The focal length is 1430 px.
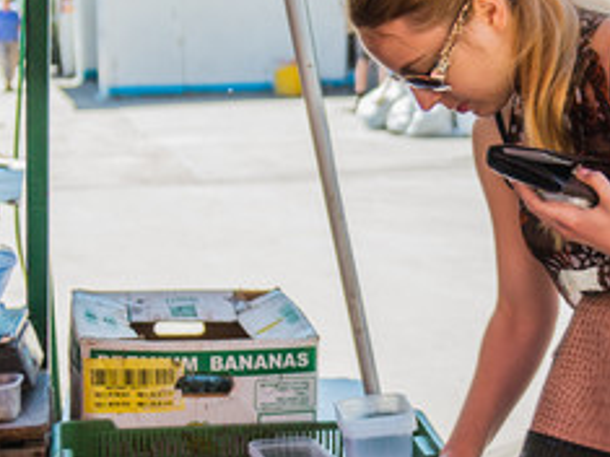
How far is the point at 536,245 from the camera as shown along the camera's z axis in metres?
2.10

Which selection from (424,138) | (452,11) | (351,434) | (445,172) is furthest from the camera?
(424,138)

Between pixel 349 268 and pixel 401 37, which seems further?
pixel 349 268

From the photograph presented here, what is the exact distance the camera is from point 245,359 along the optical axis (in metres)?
3.32

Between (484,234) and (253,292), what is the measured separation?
19.3 ft

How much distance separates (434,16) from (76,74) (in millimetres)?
26272

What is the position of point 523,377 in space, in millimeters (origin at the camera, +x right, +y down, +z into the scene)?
(361, 249, 2348)

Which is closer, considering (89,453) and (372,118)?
(89,453)

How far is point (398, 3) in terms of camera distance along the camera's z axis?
196cm

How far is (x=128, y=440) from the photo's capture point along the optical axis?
3.25 m

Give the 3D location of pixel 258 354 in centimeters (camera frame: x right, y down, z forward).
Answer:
(-11, 29, 332)

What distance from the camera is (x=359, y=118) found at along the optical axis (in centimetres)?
1752

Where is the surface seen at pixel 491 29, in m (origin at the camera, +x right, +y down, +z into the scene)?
(0.26, -0.27, 1.96)

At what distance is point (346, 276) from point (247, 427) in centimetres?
60

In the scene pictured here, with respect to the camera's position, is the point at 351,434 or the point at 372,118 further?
the point at 372,118

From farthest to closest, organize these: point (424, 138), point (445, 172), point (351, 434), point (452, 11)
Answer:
point (424, 138)
point (445, 172)
point (351, 434)
point (452, 11)

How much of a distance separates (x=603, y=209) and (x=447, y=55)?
0.36 m

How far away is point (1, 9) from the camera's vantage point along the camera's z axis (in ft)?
72.4

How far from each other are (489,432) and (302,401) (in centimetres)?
105

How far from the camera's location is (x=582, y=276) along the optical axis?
2.02 metres

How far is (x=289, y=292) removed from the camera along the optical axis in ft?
26.1

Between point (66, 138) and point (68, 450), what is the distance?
13.7m

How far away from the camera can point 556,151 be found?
1.90 m
